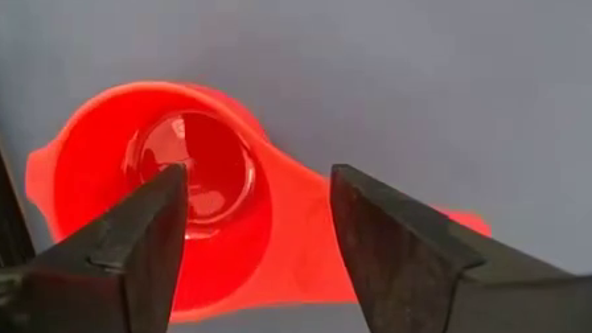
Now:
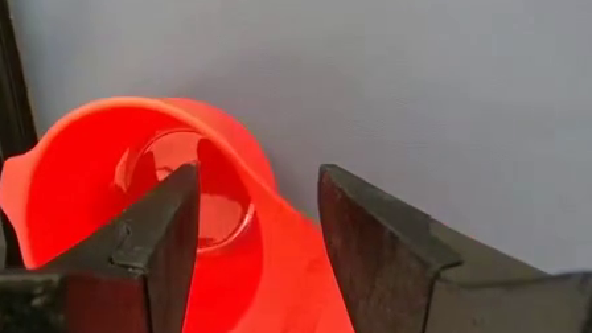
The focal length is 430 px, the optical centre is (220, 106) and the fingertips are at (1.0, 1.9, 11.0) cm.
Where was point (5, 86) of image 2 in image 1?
out of view
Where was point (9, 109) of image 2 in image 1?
out of view
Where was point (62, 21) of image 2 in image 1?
[13, 37]
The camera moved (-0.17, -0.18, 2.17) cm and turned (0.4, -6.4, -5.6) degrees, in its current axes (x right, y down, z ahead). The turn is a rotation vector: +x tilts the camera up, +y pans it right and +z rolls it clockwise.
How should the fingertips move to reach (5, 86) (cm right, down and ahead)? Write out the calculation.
Match in image 1: out of view, so can't triangulate
Depth by eye: about 17.5 cm
Right of the camera = (x - centre x) * depth / focal length = (5 - 220) * 17.5 / 430 = -8.8 cm
Down from the camera = (y - centre y) * depth / focal length = (86 - 106) * 17.5 / 430 = -0.8 cm
Offset = (right, down, depth) - fingertips = (-8.8, -0.8, 17.5) - (1.0, 1.9, 11.0) = (-9.8, -2.7, 6.5) cm
If I closed now, would that point be between the fingertips? no
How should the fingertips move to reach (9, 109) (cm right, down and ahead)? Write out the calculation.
Match in image 1: out of view, so can't triangulate
Depth by eye: about 17.5 cm
Right of the camera = (x - centre x) * depth / focal length = (9 - 220) * 17.5 / 430 = -8.6 cm
Down from the camera = (y - centre y) * depth / focal length = (109 - 106) * 17.5 / 430 = 0.1 cm
Offset = (right, down, depth) - fingertips = (-8.6, 0.1, 17.5) - (1.0, 1.9, 11.0) = (-9.6, -1.8, 6.5) cm
If I closed now, would that point be between the fingertips? no
